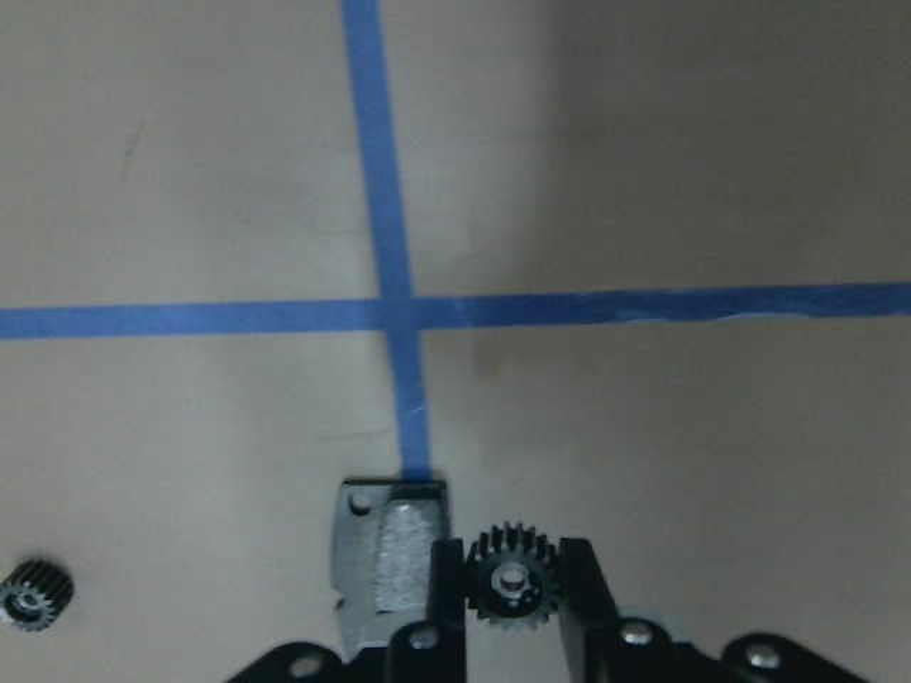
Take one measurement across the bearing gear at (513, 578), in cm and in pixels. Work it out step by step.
True size ≈ 2.2 cm
Opposite edges: (513, 527), (513, 626)
Size in pixels = 626 - 527 = 99 px
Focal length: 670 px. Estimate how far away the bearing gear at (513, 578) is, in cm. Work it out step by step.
Depth = focal length · true size / size in pixels = 670 · 2.2 / 99 = 14.9 cm
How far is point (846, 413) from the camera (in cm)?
21.0
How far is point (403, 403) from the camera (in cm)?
21.5
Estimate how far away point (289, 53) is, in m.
0.179
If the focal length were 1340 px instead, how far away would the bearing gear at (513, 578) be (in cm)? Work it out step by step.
Depth = focal length · true size / size in pixels = 1340 · 2.2 / 99 = 29.8 cm
